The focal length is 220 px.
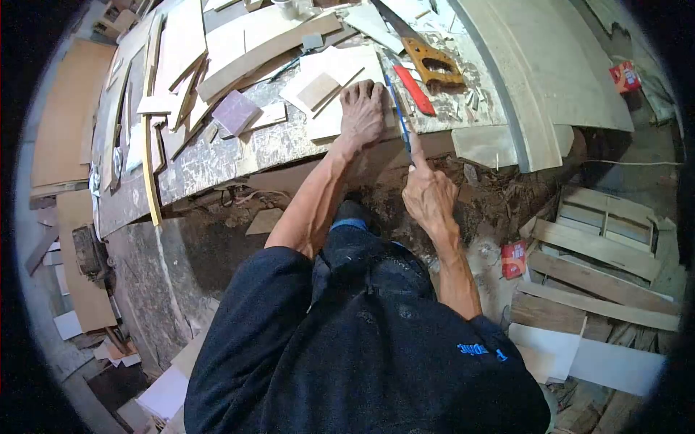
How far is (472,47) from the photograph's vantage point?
419 mm

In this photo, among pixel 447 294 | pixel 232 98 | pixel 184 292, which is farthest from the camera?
pixel 184 292

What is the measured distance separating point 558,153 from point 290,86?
0.703 metres

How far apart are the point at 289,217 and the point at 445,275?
24.7cm

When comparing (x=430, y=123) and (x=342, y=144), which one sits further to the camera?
(x=430, y=123)

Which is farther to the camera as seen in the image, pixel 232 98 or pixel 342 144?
pixel 232 98

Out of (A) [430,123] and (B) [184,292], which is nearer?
(A) [430,123]

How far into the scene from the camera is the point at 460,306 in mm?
306

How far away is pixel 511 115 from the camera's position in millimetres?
410

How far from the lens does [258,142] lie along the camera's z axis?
43.4cm

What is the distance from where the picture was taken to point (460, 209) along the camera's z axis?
1307 millimetres

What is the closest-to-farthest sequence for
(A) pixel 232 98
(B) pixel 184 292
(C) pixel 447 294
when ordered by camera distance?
1. (C) pixel 447 294
2. (A) pixel 232 98
3. (B) pixel 184 292

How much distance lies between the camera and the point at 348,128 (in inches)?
14.62

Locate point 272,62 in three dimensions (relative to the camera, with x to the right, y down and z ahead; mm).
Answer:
(-194, -357, 402)

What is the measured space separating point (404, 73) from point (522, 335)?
1848mm

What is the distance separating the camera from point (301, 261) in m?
0.270

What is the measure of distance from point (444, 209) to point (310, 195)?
196mm

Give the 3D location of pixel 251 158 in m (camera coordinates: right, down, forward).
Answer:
(-0.228, -0.125, 0.438)

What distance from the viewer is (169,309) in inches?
60.42

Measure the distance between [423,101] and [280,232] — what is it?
388 millimetres

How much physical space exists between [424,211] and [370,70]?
0.325 meters

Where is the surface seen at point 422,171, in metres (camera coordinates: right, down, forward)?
(0.102, -0.067, 0.322)

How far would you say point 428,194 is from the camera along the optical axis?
311mm
